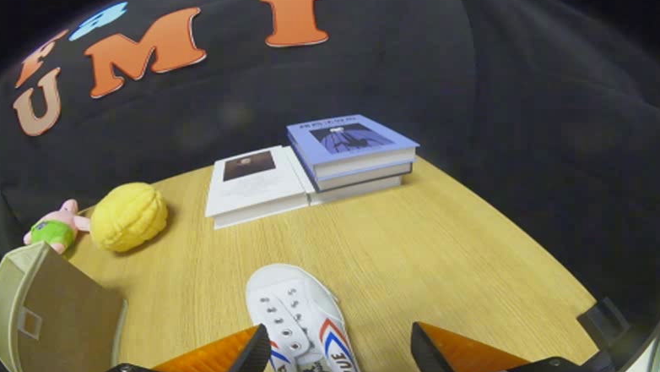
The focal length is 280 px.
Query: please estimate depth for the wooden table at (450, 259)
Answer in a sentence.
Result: The wooden table at (450, 259) lies at roughly 11.7 inches from the camera.
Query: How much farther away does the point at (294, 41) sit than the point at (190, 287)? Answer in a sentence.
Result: The depth gap between the point at (190, 287) and the farther point at (294, 41) is 14.6 inches.
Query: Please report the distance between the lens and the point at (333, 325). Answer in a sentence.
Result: The camera sees the point at (333, 325) at a depth of 7.6 inches.
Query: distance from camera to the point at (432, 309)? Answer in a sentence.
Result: In camera coordinates, the point at (432, 309) has a depth of 9.5 inches.
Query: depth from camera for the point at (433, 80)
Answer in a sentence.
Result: The z-distance from the camera to the point at (433, 80) is 33.2 inches.
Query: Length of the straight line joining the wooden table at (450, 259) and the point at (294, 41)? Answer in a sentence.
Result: Measured point to point, the wooden table at (450, 259) and the point at (294, 41) are 28.8 inches apart.
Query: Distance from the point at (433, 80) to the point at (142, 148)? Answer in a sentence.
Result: The real-world distance between the point at (142, 148) and the point at (433, 80) is approximately 37.8 inches.
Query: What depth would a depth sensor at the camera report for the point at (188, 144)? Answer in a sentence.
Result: The point at (188, 144) has a depth from the camera of 29.8 inches.
